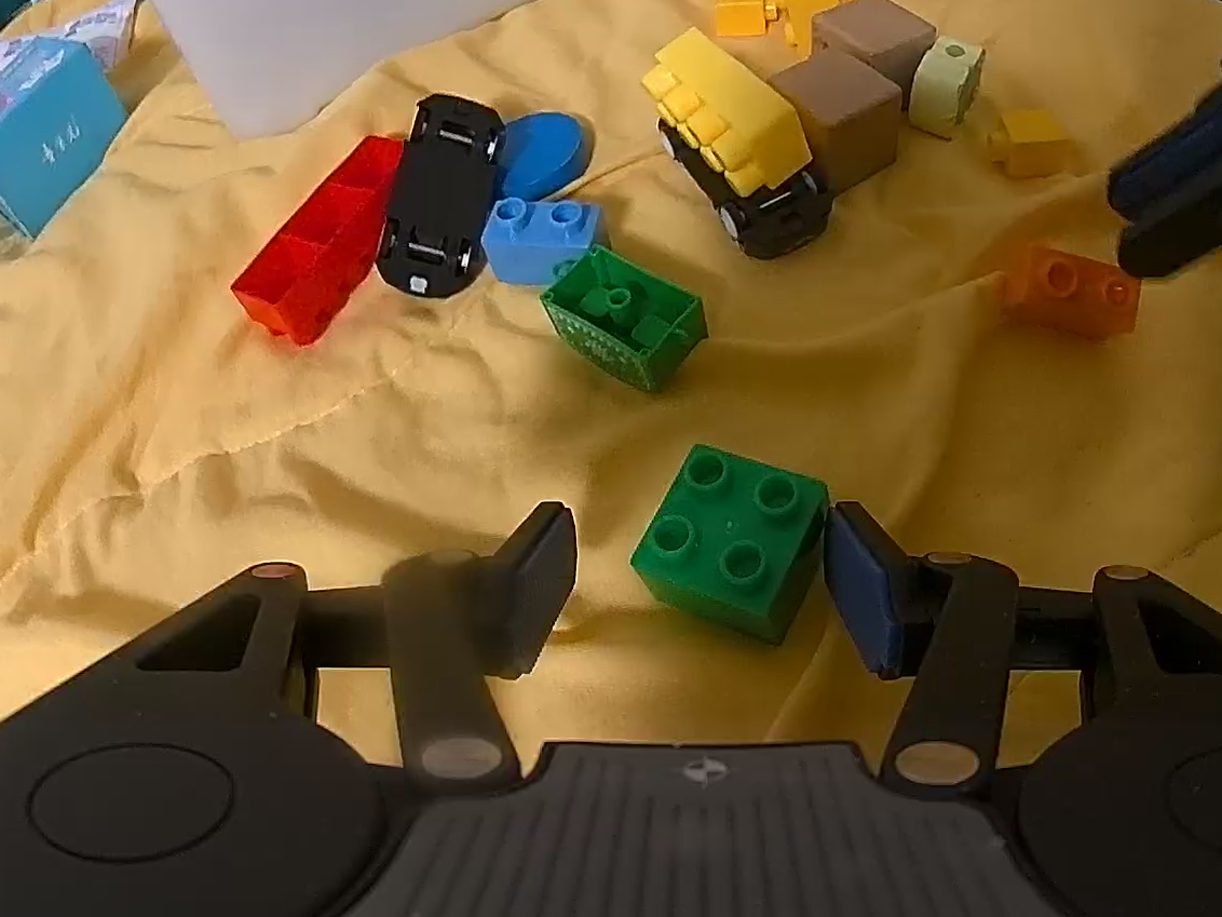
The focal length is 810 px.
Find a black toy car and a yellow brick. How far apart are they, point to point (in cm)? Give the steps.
Black toy car: pixel (442, 192), depth ≈ 21.9 cm
Yellow brick: pixel (724, 109), depth ≈ 20.0 cm
Difference across the image ≈ 8.1 cm
Depth difference = 21.9 − 20.0 = 1.9 cm
Total distance = √(difference across the image² + depth difference²) = √(8.1² + 1.9²) = 8.3 cm
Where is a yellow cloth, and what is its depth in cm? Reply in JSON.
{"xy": [82, 441], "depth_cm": 19.8}
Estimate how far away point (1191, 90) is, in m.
0.235
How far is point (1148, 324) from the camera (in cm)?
18.5
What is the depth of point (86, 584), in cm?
16.8
